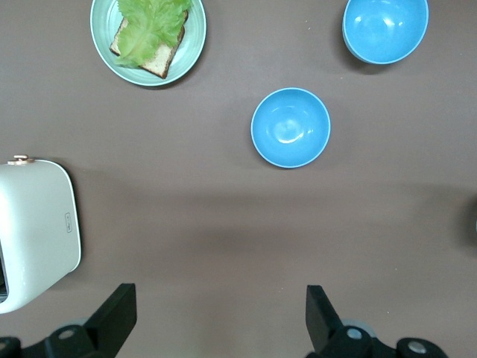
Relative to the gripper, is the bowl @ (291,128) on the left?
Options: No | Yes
No
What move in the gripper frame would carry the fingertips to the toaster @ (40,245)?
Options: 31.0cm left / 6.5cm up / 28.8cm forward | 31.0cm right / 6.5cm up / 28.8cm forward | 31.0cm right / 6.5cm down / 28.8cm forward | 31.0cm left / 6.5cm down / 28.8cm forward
31.0cm left / 6.5cm down / 28.8cm forward
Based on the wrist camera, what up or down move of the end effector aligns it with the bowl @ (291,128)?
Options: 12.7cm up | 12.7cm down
12.7cm up
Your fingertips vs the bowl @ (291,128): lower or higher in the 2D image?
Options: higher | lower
lower
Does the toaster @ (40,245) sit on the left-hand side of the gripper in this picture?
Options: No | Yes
Yes
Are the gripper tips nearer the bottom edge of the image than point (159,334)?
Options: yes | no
no
